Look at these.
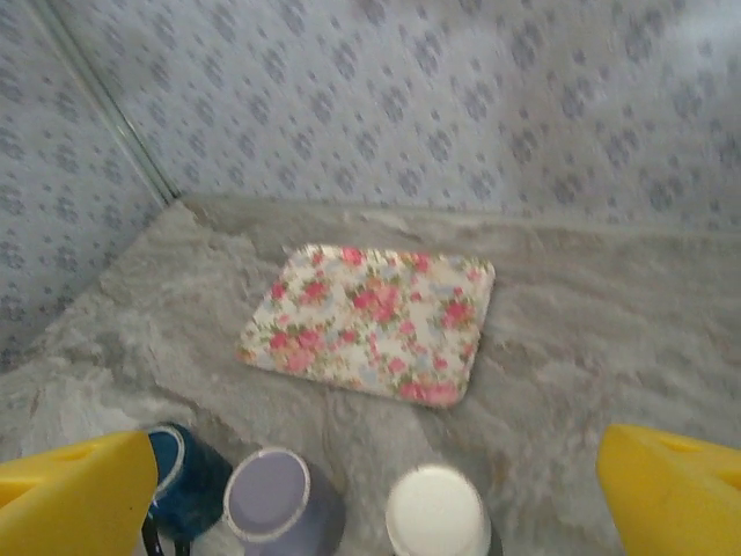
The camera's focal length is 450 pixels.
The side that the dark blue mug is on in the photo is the left.
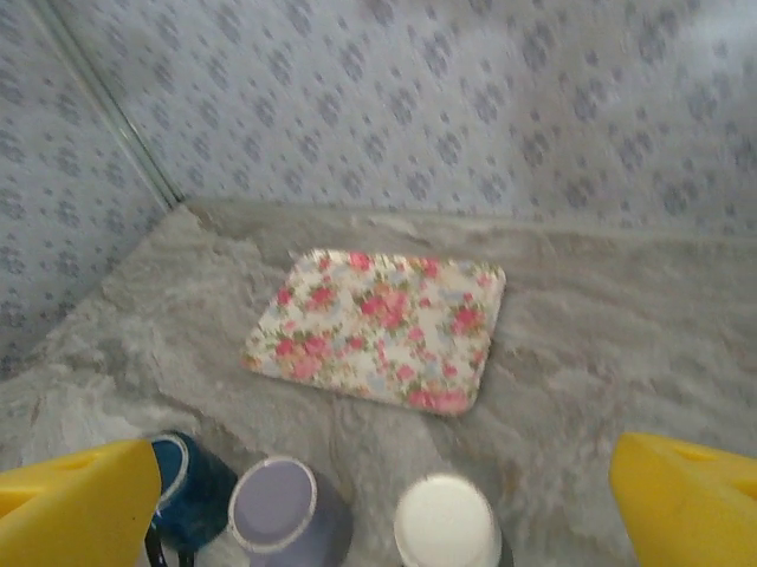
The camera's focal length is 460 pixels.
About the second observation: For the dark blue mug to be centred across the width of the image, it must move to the right.
